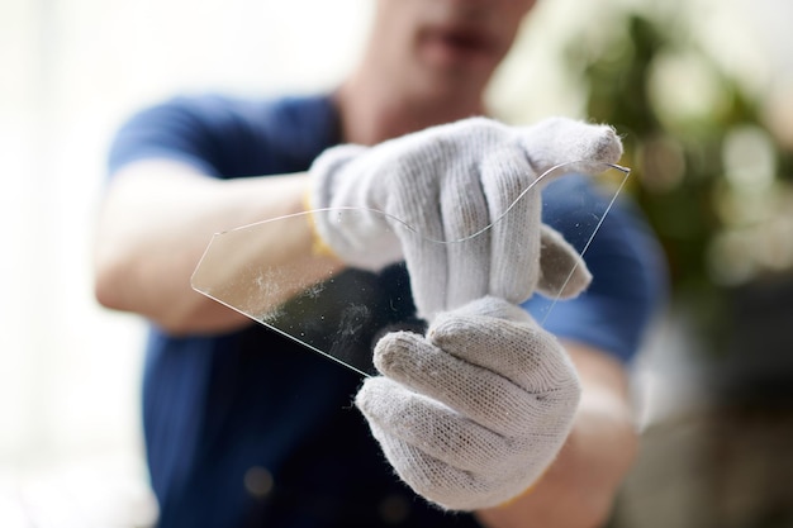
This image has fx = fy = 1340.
the transparent glass shard camera range: 75.7 centimetres
the spot at pixel 498,317 depth (from camera): 73.9 centimetres
line length the white knitted glove at pixel 457,207 to the spot at pixel 602,446: 28.5 centimetres
the glove cuff at pixel 348,214 camera distance: 76.3 centimetres
the white knitted glove at pixel 457,207 camera range: 74.4 centimetres
depth at the spot at pixel 275,428: 106.3 centimetres
the spot at pixel 166,118 depth value: 111.4 centimetres
